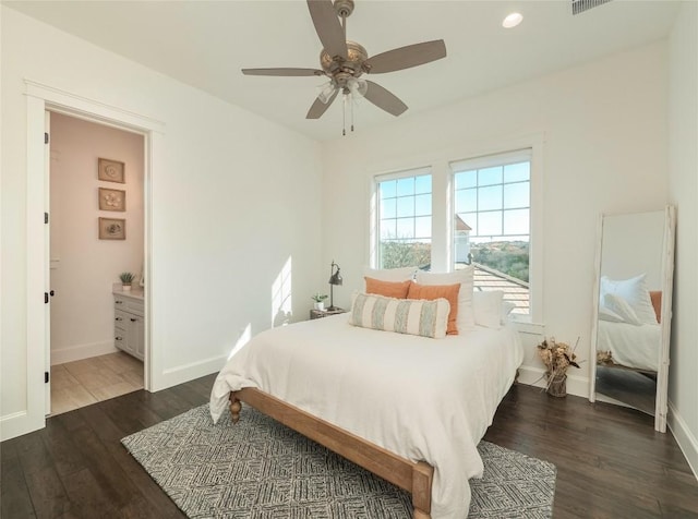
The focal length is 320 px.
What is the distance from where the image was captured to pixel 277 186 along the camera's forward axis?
406 cm

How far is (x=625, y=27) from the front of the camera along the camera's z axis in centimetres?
234

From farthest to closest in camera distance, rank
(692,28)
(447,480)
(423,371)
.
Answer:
(692,28)
(423,371)
(447,480)

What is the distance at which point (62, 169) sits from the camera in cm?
369

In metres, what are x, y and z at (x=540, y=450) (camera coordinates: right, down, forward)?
(1.21, 1.21, 2.01)

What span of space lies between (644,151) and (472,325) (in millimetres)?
1953

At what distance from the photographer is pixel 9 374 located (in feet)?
7.16

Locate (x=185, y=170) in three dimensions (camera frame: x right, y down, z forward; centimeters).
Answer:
(-161, -88, 314)

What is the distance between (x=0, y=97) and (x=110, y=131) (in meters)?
2.15

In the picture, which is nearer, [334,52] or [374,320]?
[334,52]

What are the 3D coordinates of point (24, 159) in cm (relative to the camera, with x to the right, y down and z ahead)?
(-227, -70, 223)

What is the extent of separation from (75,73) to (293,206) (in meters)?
2.40

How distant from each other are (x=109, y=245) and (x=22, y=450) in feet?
8.91

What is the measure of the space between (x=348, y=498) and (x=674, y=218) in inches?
113

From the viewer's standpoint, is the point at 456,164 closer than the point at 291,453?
No

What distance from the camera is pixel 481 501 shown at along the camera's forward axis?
1604 mm

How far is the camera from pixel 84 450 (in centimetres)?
202

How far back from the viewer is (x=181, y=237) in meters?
3.11

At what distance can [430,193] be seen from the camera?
12.4 ft

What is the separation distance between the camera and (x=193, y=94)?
319 centimetres

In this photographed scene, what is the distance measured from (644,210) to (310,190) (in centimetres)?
358

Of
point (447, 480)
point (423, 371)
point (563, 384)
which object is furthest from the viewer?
point (563, 384)

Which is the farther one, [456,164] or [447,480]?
[456,164]
